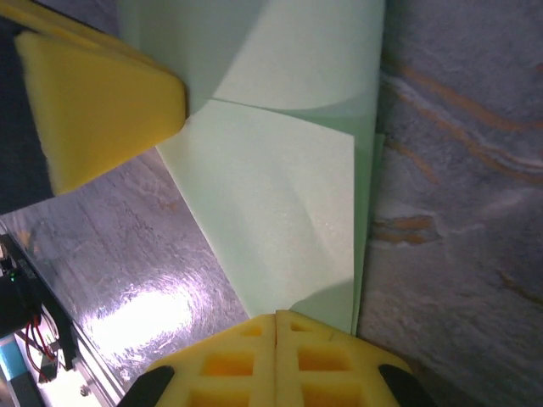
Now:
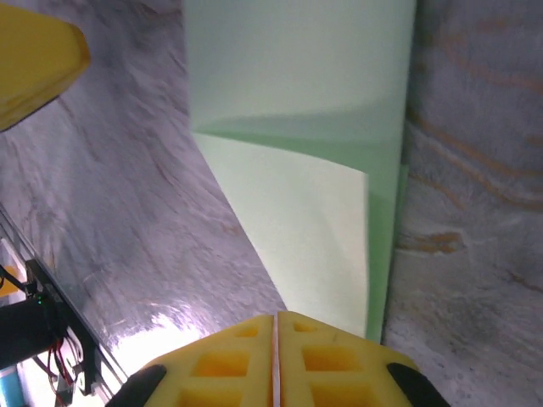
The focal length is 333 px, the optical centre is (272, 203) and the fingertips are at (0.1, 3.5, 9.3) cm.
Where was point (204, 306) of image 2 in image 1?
[155, 292]
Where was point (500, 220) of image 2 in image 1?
[489, 200]
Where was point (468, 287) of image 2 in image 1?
[443, 292]
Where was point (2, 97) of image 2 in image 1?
out of view
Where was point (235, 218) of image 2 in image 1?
[174, 193]
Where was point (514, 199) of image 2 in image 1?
[514, 166]
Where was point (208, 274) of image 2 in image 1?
[152, 256]
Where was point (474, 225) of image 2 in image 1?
[453, 206]
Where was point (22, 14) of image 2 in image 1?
out of view
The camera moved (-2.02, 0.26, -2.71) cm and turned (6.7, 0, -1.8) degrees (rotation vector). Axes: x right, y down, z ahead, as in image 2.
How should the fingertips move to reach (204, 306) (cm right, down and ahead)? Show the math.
Match in image 1: (155, 292)
Lens distortion: small
With the camera's turn undone = (155, 292) rotated by (-6.7, 0, 1.8) degrees = (147, 331)
Shift in x = 147 - 204 = -57 px
Pixels from centre = 147 - 272 = -125 px
Depth = (focal length * move right - pixels from centre * move ahead) / shift = (333 * (-2.02) - (-125) * (-2.71)) / (-57) = (-672.66 - 338.75) / (-57) = -1011.41 / (-57) = 17.7 cm
Right of the camera = (x - centre x) * depth / focal length = (204 - 272) * 17.7 / 333 = -3.6 cm
Down from the camera = (y - centre y) * depth / focal length = (306 - 203) * 17.7 / 333 = 5.5 cm
Offset = (right, down, depth) - fingertips = (-3.6, 5.5, 17.7) - (0.1, 3.5, 9.3) = (-3.7, 2.0, 8.4) cm
Between the fingers? no
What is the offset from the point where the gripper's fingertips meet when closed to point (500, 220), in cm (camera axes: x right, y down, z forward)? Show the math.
Match in image 1: (489, 200)
Lens distortion: small
With the camera's turn undone = (489, 200) rotated by (-6.7, 0, 1.8) degrees = (490, 246)
Shift in y = 246 - 220 = 26 px
Pixels from centre = 246 - 203 = 43 px
Depth = (focal length * move down - pixels from centre * move ahead) / shift = (333 * 0.26 - 43 * (-2.71)) / 26 = (86.58 - (-116.53)) / 26 = 203.11 / 26 = 7.8 cm
Right of the camera = (x - centre x) * depth / focal length = (500 - 272) * 7.8 / 333 = 5.3 cm
Down from the camera = (y - centre y) * depth / focal length = (220 - 203) * 7.8 / 333 = 0.4 cm
Offset = (right, down, depth) - fingertips = (5.3, 0.4, 7.8) - (0.1, 3.5, 9.3) = (5.2, -3.1, -1.5) cm
Between the fingers? no
